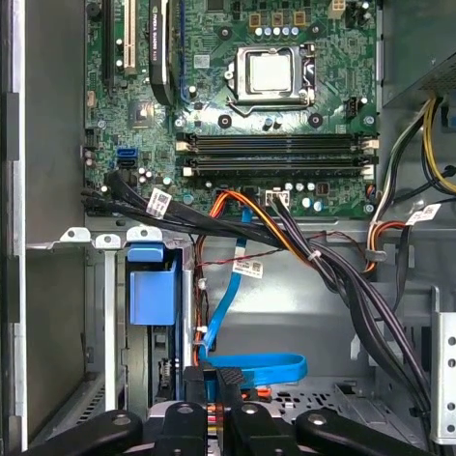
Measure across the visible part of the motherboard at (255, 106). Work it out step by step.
True span ≈ 24.7 cm
Opposite edges: (85, 103), (376, 109)
Apparent span = √((376 - 85)² + (109 - 103)²) = 291 px
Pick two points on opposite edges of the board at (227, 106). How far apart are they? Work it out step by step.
True span ≈ 24.6 cm
Opposite edges: (85, 105), (374, 109)
Apparent span = √((374 - 85)² + (109 - 105)²) = 289 px
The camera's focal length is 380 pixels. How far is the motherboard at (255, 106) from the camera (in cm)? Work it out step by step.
Depth = focal length · true span / apparent span = 380 · 24.7 / 291 = 32.3 cm
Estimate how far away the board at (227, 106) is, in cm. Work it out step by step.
Depth = focal length · true span / apparent span = 380 · 24.6 / 289 = 32.3 cm
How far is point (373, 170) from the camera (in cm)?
31.9
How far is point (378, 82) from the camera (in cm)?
32.5
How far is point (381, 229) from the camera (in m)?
0.298
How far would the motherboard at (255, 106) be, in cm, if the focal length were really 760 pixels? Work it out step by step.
Depth = focal length · true span / apparent span = 760 · 24.7 / 291 = 64.5 cm
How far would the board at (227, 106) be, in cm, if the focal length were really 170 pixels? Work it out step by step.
Depth = focal length · true span / apparent span = 170 · 24.6 / 289 = 14.5 cm
